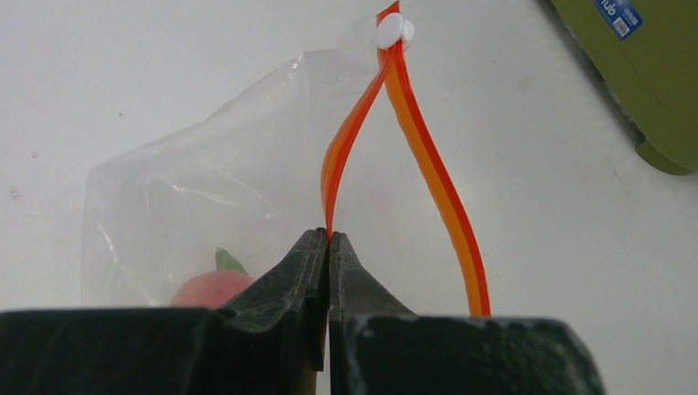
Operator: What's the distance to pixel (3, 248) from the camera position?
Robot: Estimated at 29.6 centimeters.
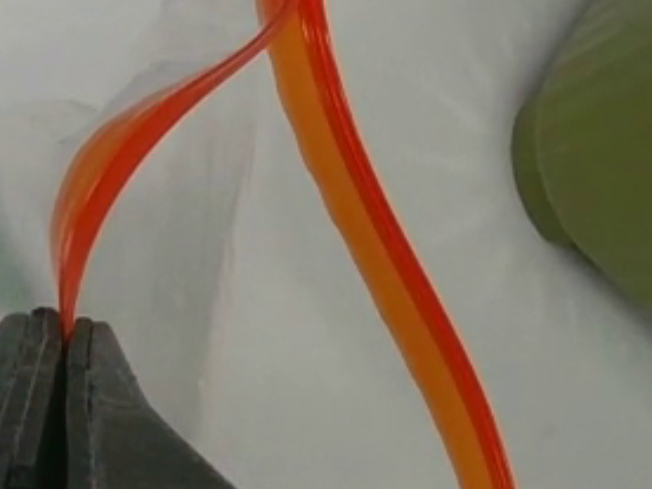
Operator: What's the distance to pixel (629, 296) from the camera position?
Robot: Estimated at 52.0 centimeters.
